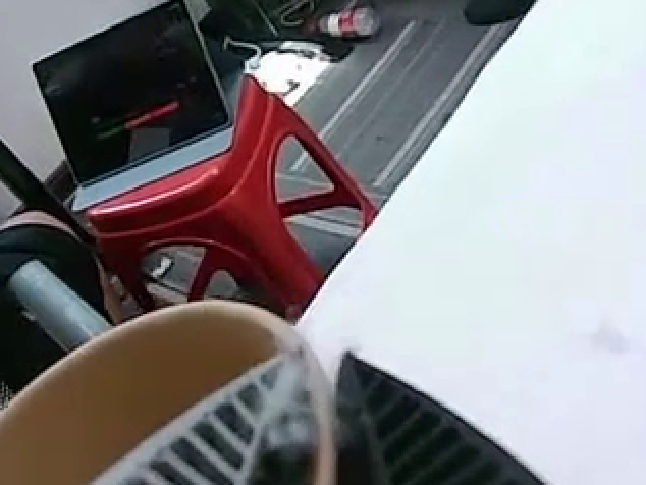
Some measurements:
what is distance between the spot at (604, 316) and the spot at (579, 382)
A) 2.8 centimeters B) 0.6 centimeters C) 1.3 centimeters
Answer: A) 2.8 centimeters
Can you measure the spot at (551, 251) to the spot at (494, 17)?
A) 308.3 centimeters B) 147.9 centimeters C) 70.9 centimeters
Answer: B) 147.9 centimeters
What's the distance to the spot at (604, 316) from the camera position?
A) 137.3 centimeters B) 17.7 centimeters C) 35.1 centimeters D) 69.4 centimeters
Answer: C) 35.1 centimeters
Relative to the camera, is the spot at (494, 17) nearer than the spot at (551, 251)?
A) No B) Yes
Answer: A) No
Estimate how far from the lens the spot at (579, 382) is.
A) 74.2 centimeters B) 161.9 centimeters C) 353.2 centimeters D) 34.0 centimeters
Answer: D) 34.0 centimeters
